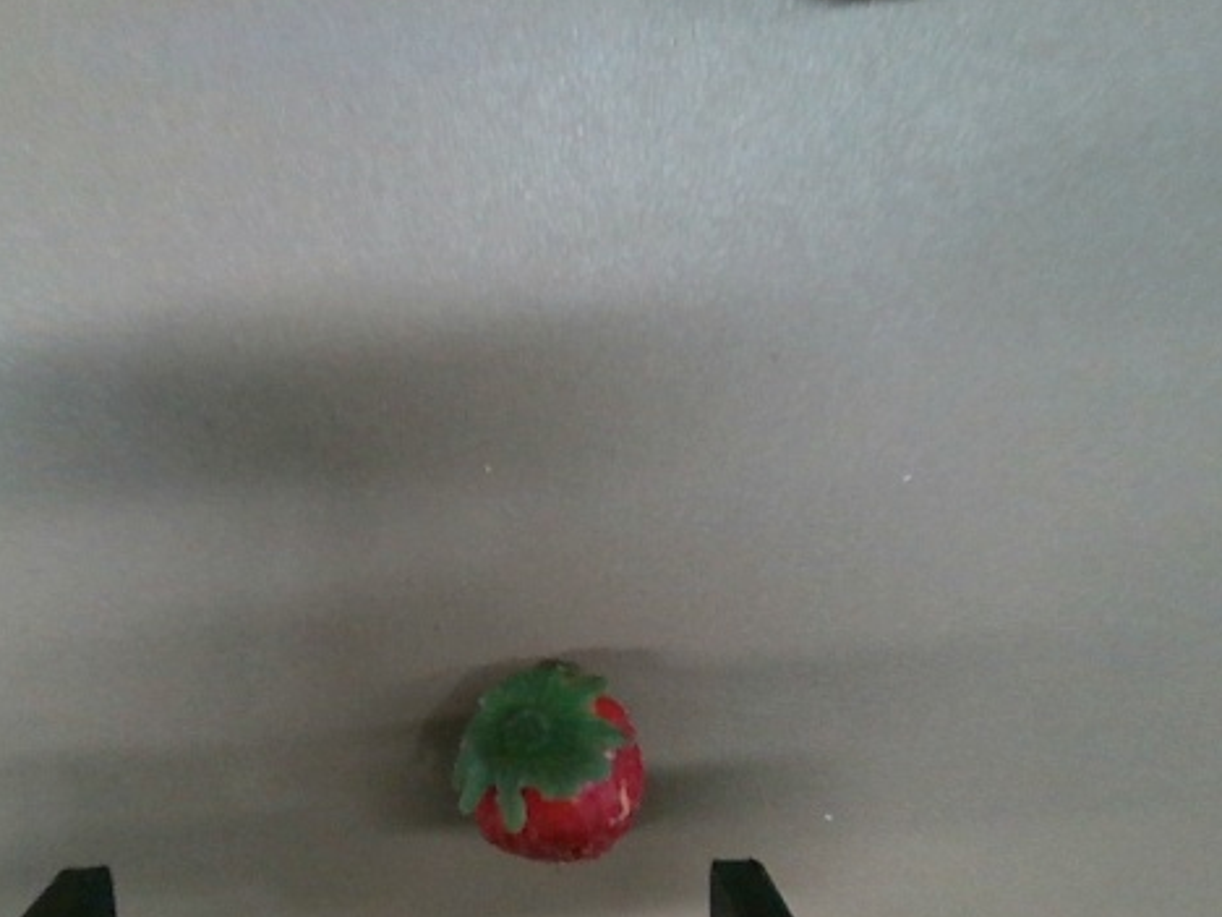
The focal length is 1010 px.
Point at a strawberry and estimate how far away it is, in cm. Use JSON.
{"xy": [547, 772], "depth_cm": 15.9}
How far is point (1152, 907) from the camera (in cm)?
18.5
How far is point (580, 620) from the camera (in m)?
0.178
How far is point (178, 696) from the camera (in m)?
0.185
